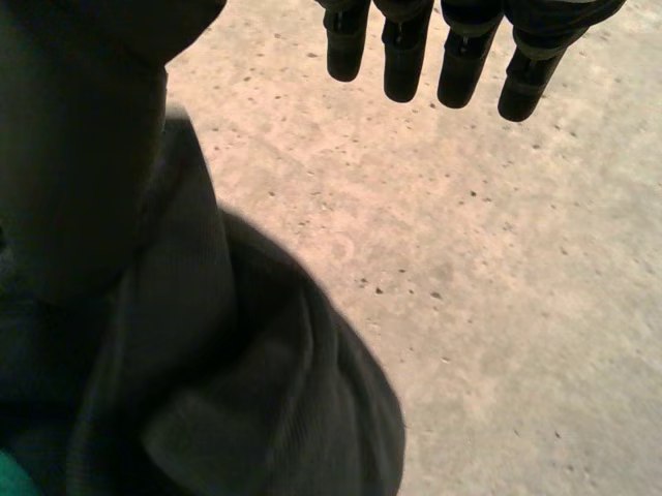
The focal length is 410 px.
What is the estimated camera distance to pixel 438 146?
549mm

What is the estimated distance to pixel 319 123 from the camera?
0.557m

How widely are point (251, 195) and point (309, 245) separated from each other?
10.3 cm

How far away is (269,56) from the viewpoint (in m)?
0.571

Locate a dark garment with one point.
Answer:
[239,393]

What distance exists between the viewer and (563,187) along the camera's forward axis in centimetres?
53.8

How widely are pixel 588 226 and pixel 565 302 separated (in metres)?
0.105

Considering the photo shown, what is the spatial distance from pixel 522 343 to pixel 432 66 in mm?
390

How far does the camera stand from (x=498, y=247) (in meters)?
0.531

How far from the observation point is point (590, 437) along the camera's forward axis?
0.501 meters

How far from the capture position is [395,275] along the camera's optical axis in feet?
1.742

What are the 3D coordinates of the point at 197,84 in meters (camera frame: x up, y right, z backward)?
(0.225, -0.183, -0.569)

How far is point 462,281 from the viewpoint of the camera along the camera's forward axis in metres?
0.527

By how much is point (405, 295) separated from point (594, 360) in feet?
0.822

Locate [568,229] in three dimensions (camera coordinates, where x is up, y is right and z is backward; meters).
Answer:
(0.019, 0.316, -0.531)
